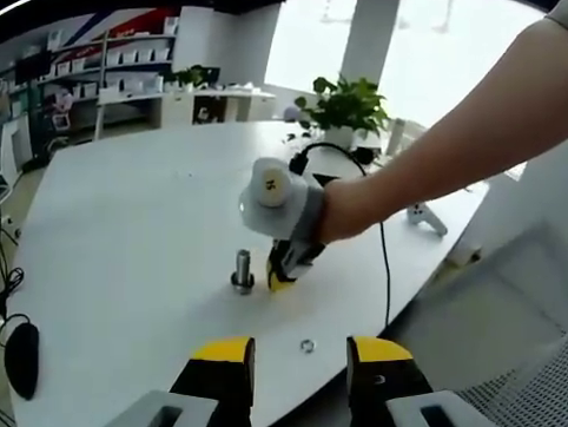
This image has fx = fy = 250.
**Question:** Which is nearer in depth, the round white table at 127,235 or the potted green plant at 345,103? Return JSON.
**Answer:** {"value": "round white table"}

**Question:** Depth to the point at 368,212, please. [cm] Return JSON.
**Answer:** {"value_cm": 23.6}

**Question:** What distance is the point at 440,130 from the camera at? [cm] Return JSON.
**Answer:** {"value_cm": 18.5}

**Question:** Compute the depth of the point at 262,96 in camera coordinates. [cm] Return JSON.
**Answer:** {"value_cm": 325.5}

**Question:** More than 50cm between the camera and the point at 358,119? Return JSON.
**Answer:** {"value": true}

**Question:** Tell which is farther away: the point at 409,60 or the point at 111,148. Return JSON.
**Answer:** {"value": "point at 409,60"}

